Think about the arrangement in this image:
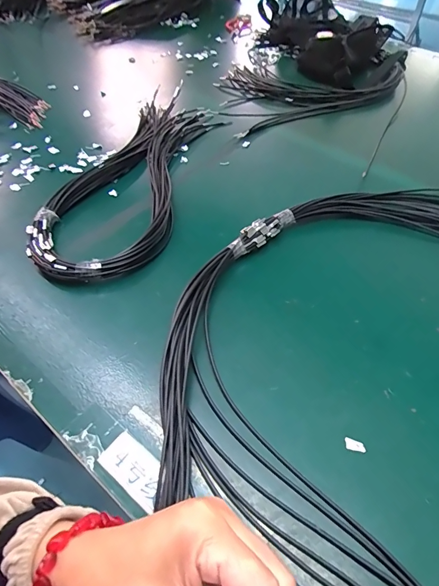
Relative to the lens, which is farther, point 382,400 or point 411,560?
point 382,400

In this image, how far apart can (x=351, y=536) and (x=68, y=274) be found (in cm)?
39.5

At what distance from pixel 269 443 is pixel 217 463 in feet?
0.169

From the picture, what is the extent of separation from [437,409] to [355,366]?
3.35 inches

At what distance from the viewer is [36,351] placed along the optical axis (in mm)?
409

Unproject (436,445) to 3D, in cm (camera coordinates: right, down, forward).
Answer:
(20.1, 14.1, 33.7)

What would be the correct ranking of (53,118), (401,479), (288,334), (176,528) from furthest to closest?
(53,118), (288,334), (401,479), (176,528)

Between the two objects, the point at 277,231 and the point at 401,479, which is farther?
the point at 277,231

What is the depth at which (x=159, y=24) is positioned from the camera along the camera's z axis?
1170 millimetres

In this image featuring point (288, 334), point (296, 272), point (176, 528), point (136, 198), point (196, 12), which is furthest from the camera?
point (196, 12)

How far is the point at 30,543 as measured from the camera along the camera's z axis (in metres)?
0.208

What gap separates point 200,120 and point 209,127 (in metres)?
0.021

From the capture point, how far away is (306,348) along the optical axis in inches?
16.01

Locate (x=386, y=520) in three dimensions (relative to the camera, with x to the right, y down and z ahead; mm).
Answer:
(137, 186, 299)

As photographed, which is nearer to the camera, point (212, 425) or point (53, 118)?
point (212, 425)

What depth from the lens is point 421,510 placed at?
30.3 cm

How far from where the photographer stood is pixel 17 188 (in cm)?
61.5

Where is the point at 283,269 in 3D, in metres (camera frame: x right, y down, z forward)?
(0.084, -0.031, 0.481)

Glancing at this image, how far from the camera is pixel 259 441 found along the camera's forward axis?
0.345m

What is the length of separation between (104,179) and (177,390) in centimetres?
39.3

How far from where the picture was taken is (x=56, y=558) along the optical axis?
196 millimetres

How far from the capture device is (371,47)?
86.9 cm

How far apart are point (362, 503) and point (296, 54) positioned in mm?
1080
